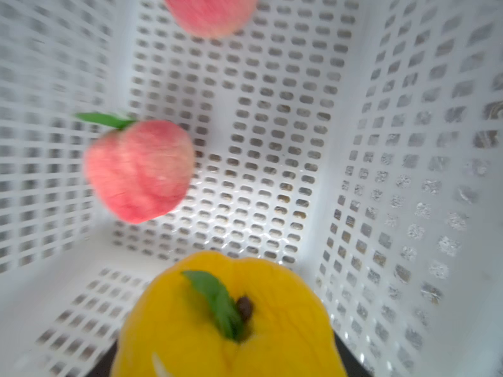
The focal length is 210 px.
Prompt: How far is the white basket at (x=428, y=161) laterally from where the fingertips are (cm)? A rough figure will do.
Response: Close to 10 cm right.

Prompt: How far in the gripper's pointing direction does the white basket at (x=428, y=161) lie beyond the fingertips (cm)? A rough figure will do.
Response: 4 cm more.

